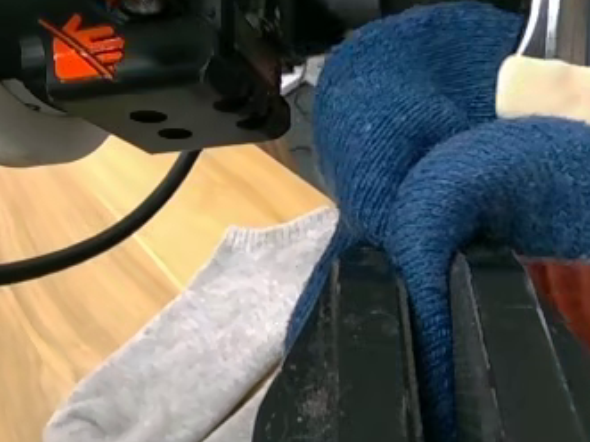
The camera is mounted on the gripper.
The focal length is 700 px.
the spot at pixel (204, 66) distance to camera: 10.5 cm.
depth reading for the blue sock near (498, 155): 8.5 cm.
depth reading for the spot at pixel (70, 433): 34.4 cm.
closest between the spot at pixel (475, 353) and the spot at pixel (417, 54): The spot at pixel (475, 353).
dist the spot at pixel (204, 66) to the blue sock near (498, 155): 4.6 cm.
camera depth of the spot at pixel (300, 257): 38.9 cm.
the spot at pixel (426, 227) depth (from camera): 8.2 cm.
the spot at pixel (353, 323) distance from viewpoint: 7.1 cm.
